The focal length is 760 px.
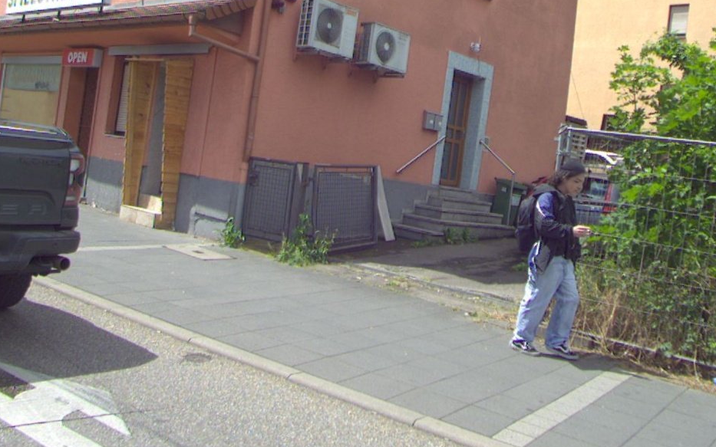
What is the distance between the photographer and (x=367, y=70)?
38.0 ft

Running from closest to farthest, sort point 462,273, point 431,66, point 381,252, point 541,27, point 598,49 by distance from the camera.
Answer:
point 462,273 < point 381,252 < point 431,66 < point 541,27 < point 598,49

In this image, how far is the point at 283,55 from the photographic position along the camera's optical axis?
35.7ft

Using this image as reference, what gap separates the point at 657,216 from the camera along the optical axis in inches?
279

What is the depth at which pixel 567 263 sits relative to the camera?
257 inches

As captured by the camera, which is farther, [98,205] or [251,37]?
[251,37]

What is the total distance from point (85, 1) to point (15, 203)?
349 inches

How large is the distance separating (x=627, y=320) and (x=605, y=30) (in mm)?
29492

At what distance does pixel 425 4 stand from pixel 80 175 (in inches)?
364

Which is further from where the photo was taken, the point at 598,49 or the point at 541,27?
the point at 598,49

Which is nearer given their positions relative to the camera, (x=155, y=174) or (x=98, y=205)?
(x=98, y=205)

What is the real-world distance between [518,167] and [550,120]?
5.01 feet

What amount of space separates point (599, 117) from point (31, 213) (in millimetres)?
32136

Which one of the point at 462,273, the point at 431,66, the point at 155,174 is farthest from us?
the point at 431,66

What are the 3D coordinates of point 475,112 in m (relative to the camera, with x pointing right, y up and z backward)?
(2.28, 2.08, -14.53)

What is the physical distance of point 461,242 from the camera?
12792 mm

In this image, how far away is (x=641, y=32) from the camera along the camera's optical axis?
32453 millimetres

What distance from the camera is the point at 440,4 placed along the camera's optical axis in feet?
43.3

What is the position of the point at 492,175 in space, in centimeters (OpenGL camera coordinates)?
(266, 91, -1492)

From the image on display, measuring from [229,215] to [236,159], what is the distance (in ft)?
2.45

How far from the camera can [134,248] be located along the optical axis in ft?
30.8

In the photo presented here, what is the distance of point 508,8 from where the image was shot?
14.7 m

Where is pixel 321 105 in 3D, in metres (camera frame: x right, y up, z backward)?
(-0.56, 1.75, -11.52)
